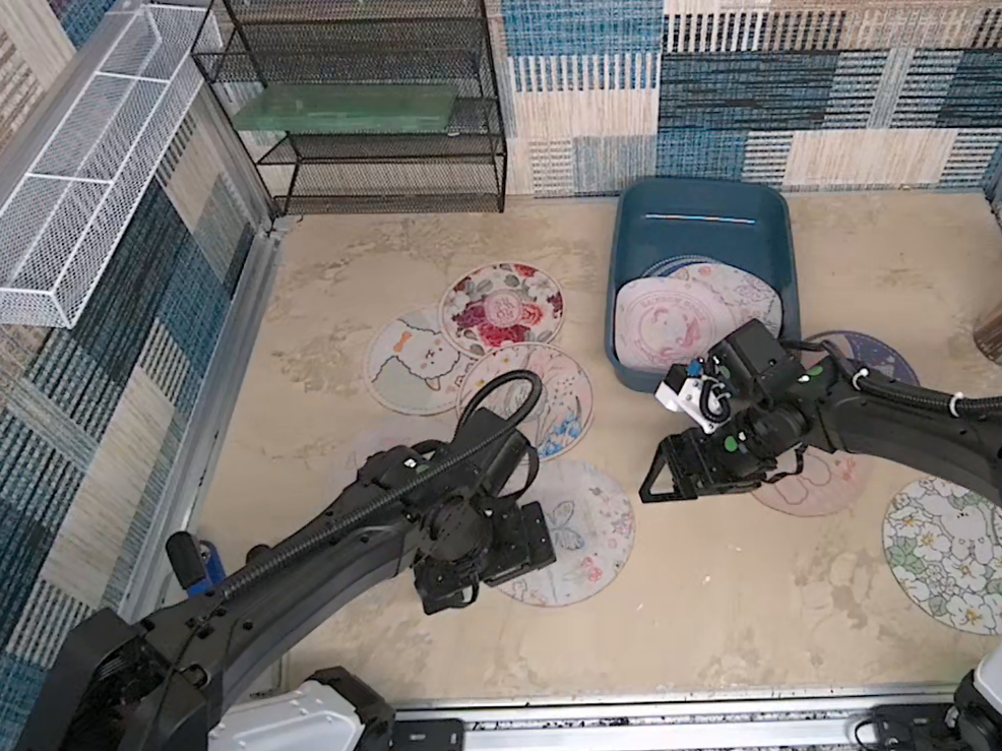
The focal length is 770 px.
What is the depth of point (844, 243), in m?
1.194
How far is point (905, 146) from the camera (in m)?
1.210
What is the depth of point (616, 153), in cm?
120.4
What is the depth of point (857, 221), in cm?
120.9
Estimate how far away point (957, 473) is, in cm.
55.6
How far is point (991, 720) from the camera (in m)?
0.654
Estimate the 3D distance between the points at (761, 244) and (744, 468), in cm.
46.8
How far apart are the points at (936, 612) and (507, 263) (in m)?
0.707
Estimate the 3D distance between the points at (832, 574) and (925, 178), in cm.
69.0
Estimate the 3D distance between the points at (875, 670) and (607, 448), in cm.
37.3
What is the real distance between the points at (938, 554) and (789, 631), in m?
0.196
